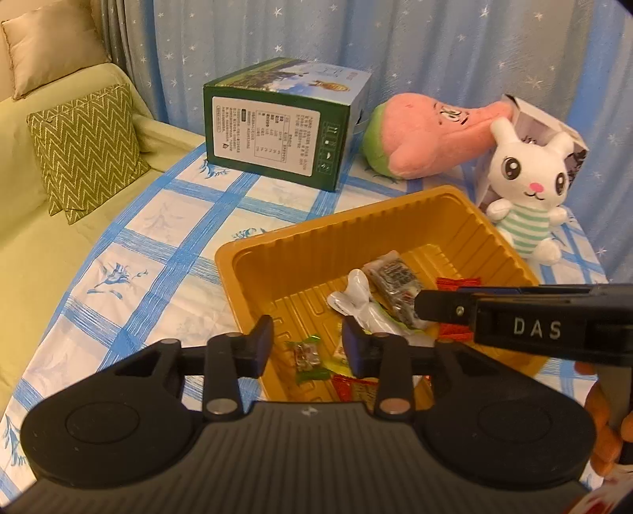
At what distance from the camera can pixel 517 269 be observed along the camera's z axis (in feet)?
0.811

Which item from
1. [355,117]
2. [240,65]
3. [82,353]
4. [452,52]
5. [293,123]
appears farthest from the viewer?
[240,65]

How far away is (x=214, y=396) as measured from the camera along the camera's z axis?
0.063 meters

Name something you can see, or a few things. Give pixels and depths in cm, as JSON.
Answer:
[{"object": "dark packet", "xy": [396, 277], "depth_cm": 27.5}, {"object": "white rabbit plush", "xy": [530, 186], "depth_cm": 28.7}, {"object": "green carton", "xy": [277, 123], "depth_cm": 35.1}, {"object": "pink plush", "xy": [427, 131], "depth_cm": 36.9}, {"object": "silver-and-green packet", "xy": [356, 297], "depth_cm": 25.3}, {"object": "golden plastic tray", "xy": [277, 253], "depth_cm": 24.5}]

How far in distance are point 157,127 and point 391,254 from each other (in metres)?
0.990

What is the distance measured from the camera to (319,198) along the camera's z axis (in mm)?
390

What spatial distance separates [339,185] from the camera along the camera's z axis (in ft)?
1.368

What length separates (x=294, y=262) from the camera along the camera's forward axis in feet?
0.850

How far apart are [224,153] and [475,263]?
14.34 inches

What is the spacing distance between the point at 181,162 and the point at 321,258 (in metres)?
0.298

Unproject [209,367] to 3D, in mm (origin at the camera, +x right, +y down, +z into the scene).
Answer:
(-28, 33, 76)

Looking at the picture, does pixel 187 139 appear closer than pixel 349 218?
No

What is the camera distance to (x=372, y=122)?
419 mm

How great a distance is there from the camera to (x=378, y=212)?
272 mm

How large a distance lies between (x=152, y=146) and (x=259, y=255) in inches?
38.02

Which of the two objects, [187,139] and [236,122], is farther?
[187,139]

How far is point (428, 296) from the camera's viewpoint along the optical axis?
0.165 m

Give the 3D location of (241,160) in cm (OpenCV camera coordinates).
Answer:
(-9.7, -12.9, 40.4)
